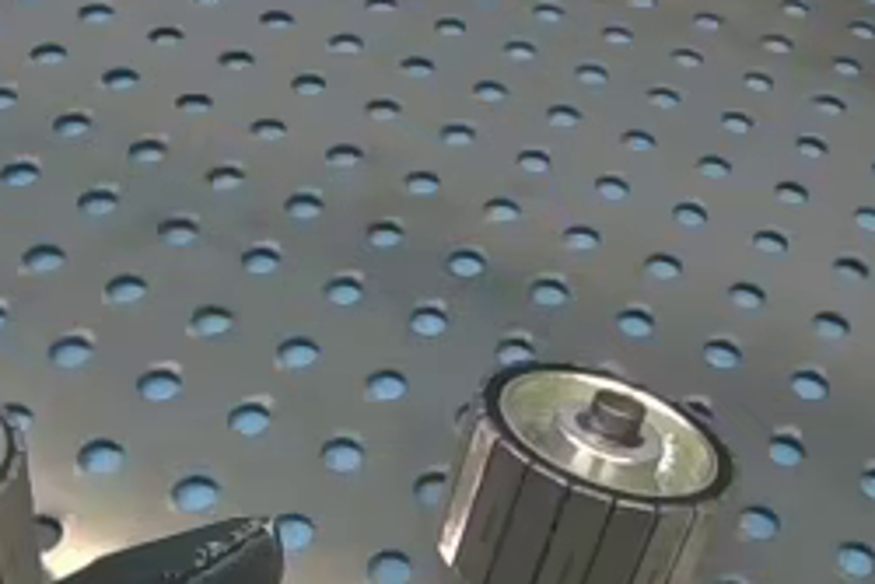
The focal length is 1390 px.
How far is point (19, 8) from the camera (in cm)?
28.4
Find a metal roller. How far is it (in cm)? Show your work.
Pixel: (586, 487)
Edges: (460, 457), (701, 551)
Span in the image = √((701 − 460)² + (551 − 457)²) = 259 px
Actual span ≈ 3.5 cm
Distance from the camera = focal length × actual span / span in the image = 1390 × 3.5 / 259 = 18.8 cm
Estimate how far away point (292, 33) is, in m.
0.294
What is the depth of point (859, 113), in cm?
30.8
